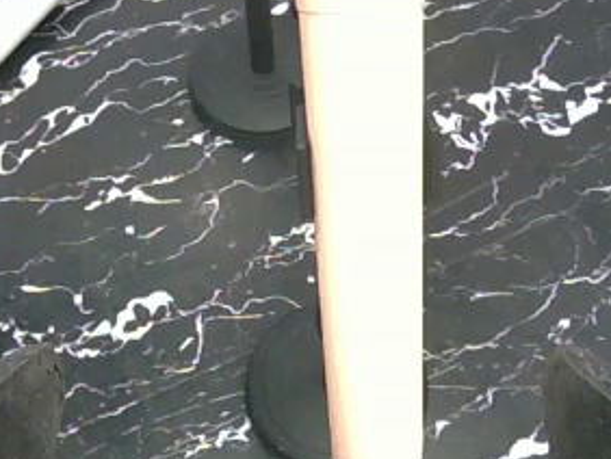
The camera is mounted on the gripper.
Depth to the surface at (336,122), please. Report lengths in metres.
0.236 m
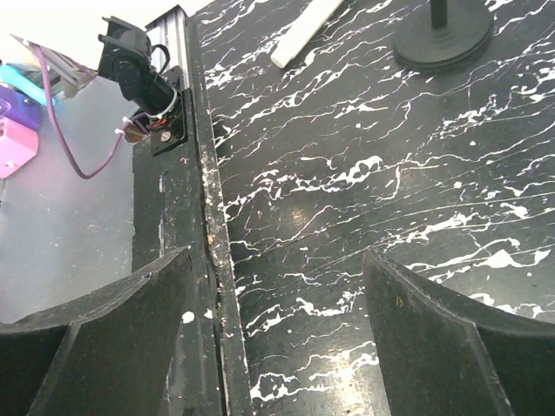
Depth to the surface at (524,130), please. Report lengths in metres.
0.325 m
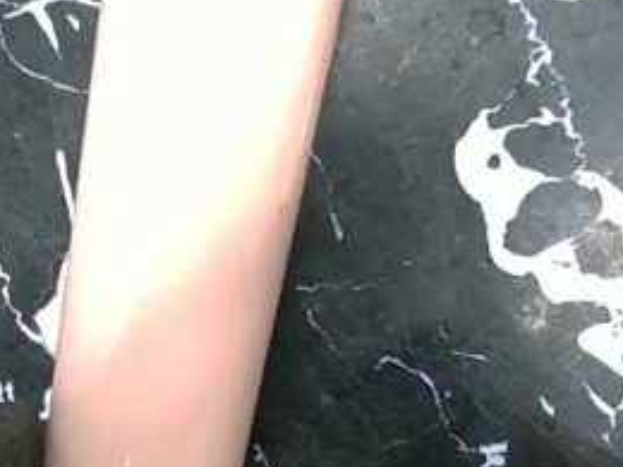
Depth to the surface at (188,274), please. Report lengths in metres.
0.133 m
